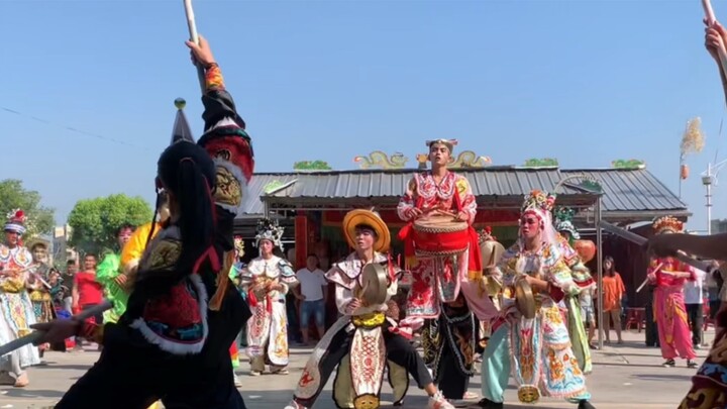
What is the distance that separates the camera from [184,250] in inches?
133

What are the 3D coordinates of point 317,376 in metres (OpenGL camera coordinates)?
(-0.36, -1.34, -6.38)

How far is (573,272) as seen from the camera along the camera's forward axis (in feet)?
22.9

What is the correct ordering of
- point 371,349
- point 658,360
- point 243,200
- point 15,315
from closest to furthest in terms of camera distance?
point 243,200 → point 371,349 → point 15,315 → point 658,360

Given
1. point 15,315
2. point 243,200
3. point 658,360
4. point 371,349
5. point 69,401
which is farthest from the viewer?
point 658,360

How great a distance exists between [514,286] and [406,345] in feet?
3.29

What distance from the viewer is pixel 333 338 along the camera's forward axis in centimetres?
653

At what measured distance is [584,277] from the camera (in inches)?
277

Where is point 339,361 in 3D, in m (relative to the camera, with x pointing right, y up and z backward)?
(-0.19, -1.25, -6.52)

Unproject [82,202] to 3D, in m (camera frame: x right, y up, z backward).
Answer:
(-15.81, 0.11, -45.84)

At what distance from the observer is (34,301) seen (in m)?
11.8

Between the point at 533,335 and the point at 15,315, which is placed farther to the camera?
the point at 15,315

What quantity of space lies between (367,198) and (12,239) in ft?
20.1

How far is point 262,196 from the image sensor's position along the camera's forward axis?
43.4 feet

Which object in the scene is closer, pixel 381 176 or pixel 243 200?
pixel 243 200

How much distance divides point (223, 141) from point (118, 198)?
1740 inches

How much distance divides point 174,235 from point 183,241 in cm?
7

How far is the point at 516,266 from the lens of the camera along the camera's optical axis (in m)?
6.70

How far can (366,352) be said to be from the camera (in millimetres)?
6438

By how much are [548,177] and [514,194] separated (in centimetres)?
166

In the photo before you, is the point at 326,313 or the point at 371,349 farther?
the point at 326,313

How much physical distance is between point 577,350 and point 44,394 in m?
5.21

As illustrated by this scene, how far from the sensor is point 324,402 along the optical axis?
7547mm
